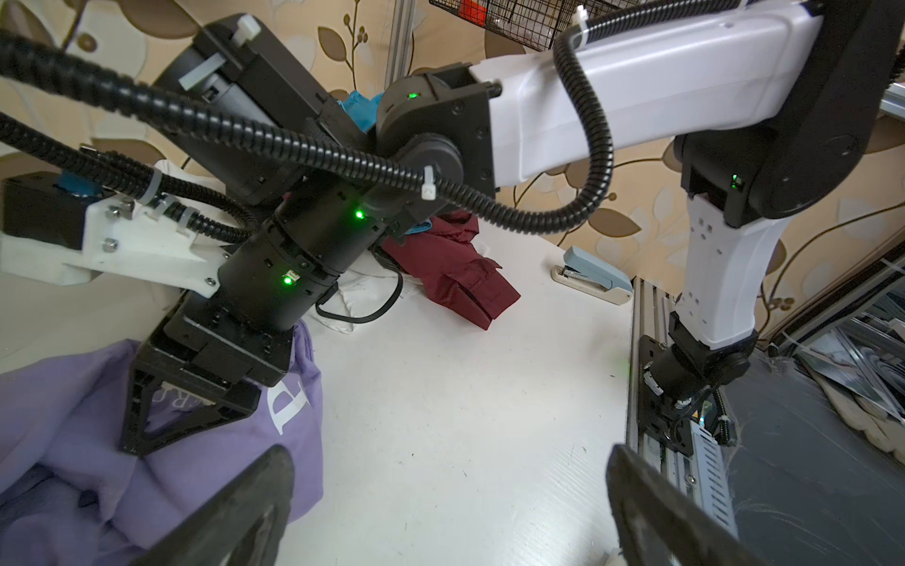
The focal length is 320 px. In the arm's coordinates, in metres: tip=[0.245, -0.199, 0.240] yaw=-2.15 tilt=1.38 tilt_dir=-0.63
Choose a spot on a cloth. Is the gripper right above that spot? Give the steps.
Cloth: pixel (466, 286)
Where the gripper would land: below the picture
Offset right in the picture ≈ 0.075 m
Offset up in the picture ≈ 0.312 m
Picture right, in the arm's axes = (cos(yaw), sin(yaw)) = (cos(-2.15), sin(-2.15)) = (-0.547, -0.837)
Picture up, in the arm's axes = (-sin(yaw), cos(yaw)) = (0.837, -0.547)
Move = offset right · picture right + offset up · picture up = 0.075 · (-0.547, -0.837) + 0.312 · (0.837, -0.547) = (0.220, -0.233) m
Goal = tip + move = (0.245, -0.199) + (0.220, -0.233) = (0.465, -0.432) m
Distance to move = √(0.220² + (-0.233)²) = 0.320 m
Lined up (within 0.02 m)? 0.320 ≥ 0.02, so no
